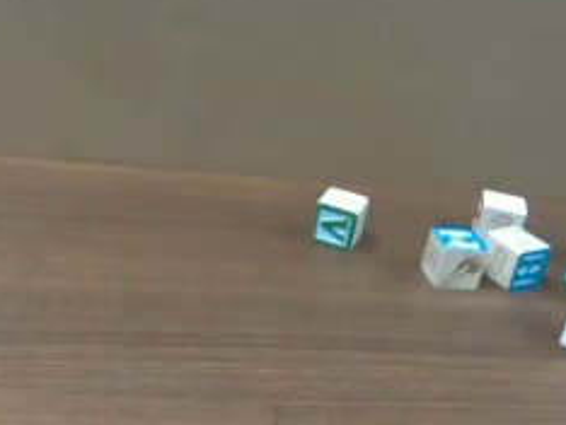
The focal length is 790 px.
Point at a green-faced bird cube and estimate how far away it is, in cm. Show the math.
Location: (455, 252)
Edges: (424, 257), (487, 257)
Size in the image = 487 - 424 = 63 px
True size: about 3.9 cm
Depth = focal length * true size / size in the image = 790 * 3.9 / 63 = 48.9 cm
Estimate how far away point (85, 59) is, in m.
0.58
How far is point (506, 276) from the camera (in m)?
0.51
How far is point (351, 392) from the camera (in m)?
0.41
